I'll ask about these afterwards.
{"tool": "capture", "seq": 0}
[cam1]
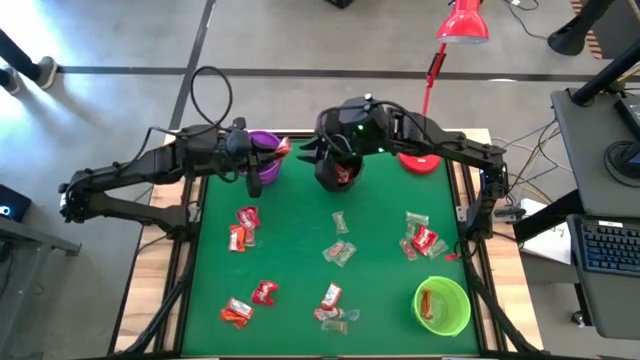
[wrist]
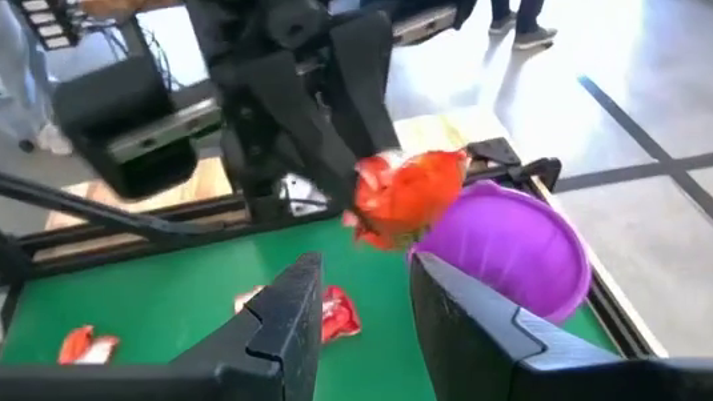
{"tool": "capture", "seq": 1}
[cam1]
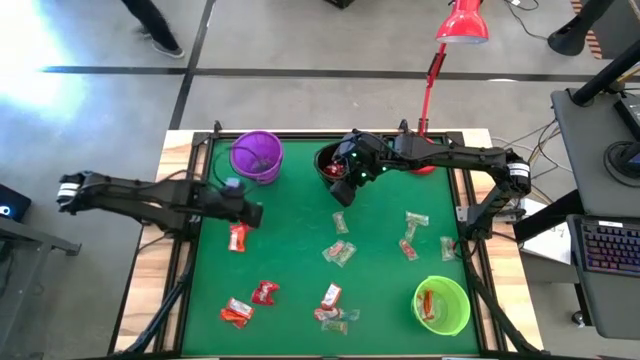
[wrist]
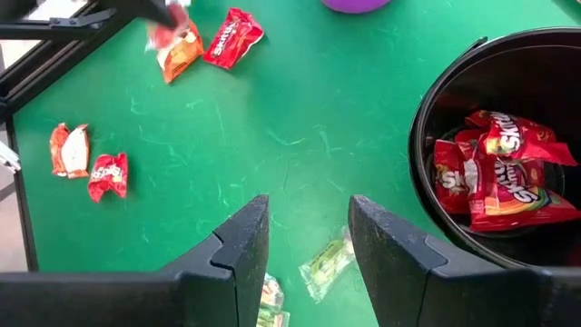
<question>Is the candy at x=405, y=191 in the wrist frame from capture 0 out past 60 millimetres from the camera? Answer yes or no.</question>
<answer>Yes</answer>
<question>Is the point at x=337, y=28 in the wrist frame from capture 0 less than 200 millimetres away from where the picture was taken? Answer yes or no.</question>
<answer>Yes</answer>
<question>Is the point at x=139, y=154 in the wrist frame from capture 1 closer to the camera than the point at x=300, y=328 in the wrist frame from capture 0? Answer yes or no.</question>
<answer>No</answer>
